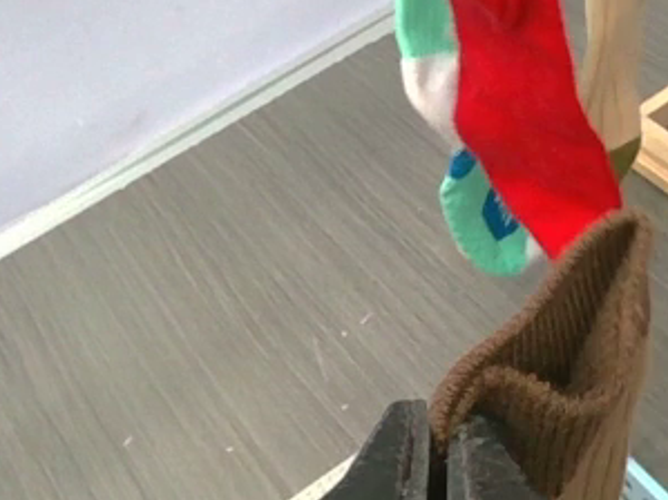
From the lens, the spot at <92, 476> is about 23.8 in away.
The depth of the spot at <144, 431> is 24.2 in.
The distance from the spot at <331, 61> to the spot at <166, 244> is 8.5 in.
Of the spot at <331, 61> and the spot at <660, 347>, the camera is closer to the spot at <660, 347>.
From where the picture was taken, the spot at <570, 467> is about 5.4 in away.
The distance between the lens and the spot at <52, 123> is 32.4 in.
